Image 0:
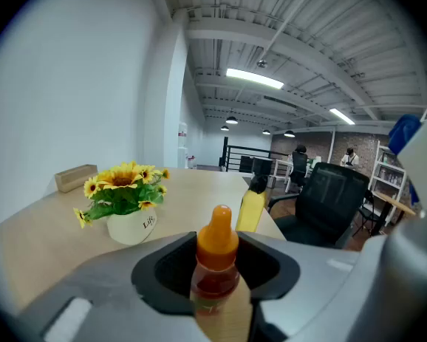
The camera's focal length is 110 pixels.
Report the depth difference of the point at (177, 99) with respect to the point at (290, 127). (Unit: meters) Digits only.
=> -3.65
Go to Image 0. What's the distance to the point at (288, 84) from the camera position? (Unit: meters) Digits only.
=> 2.26
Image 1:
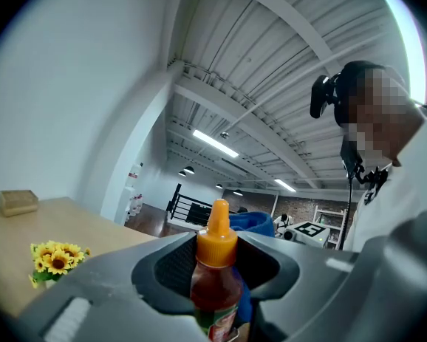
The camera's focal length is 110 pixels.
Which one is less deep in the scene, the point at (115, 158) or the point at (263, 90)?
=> point at (115, 158)
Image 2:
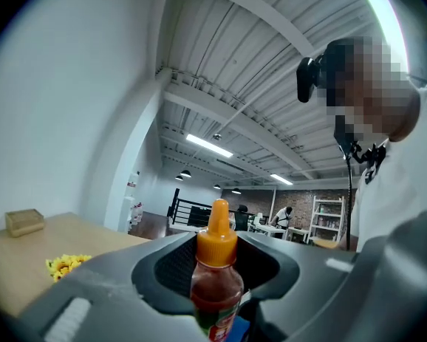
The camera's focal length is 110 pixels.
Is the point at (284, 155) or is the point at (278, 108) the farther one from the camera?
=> point at (284, 155)
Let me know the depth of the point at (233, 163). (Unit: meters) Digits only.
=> 4.01
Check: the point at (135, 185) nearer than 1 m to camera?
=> no
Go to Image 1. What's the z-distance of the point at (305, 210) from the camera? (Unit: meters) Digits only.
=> 3.35
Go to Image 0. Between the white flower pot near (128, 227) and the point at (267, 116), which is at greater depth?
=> point at (267, 116)
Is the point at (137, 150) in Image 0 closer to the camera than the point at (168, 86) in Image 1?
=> yes
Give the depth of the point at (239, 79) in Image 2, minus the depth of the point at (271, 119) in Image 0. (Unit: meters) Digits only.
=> -3.59
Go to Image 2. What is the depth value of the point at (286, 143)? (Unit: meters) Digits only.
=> 2.47
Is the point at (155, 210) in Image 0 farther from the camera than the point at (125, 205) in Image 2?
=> no
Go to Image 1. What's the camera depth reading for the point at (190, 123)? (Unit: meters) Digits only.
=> 2.97
